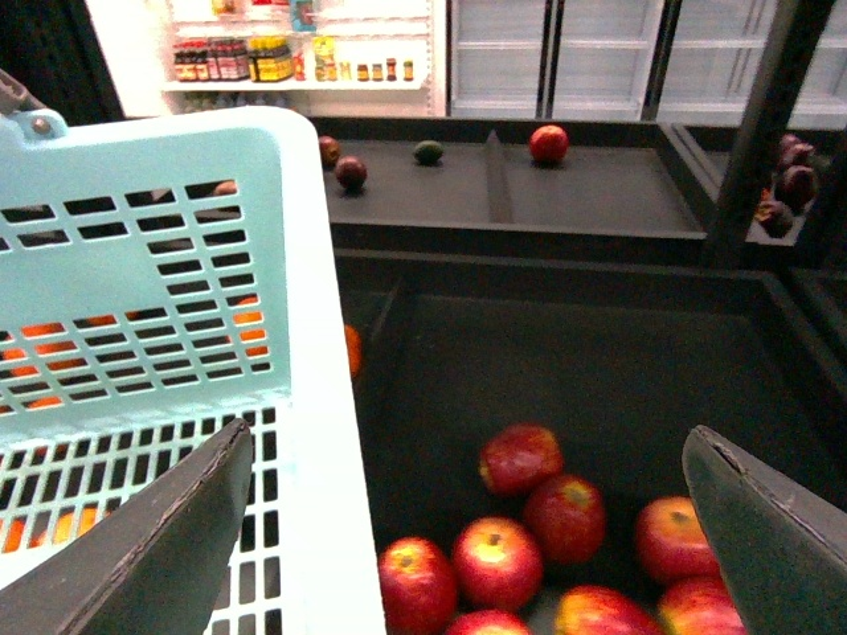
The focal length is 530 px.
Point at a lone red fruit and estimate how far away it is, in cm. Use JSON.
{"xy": [551, 142], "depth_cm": 121.9}
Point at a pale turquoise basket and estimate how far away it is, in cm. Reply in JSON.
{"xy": [174, 265], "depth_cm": 31.4}
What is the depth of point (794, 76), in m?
0.691
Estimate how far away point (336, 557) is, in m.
0.132
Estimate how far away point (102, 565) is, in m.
0.064
